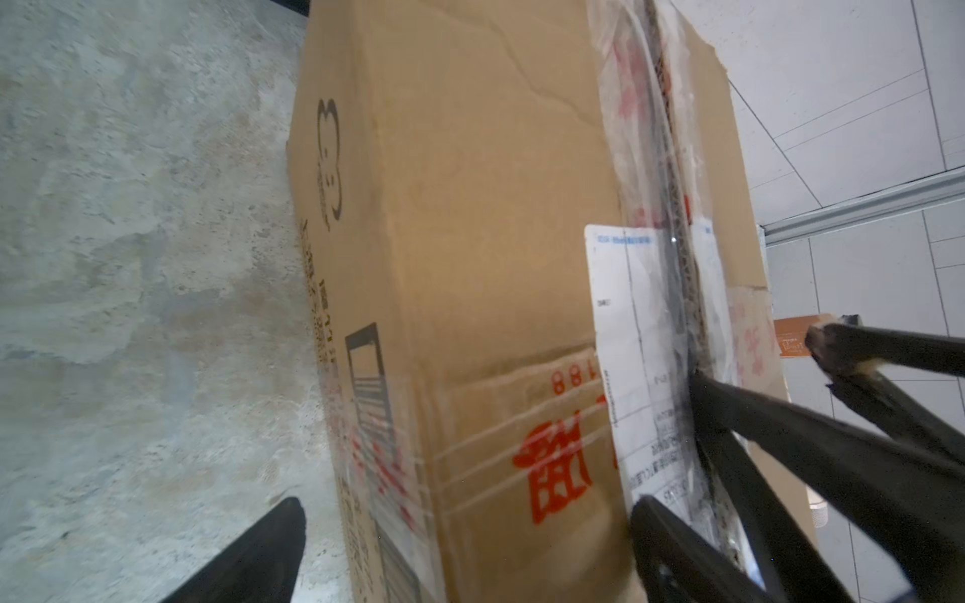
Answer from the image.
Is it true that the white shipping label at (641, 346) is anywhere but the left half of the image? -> Yes
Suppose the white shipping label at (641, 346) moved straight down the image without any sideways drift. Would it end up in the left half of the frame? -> No
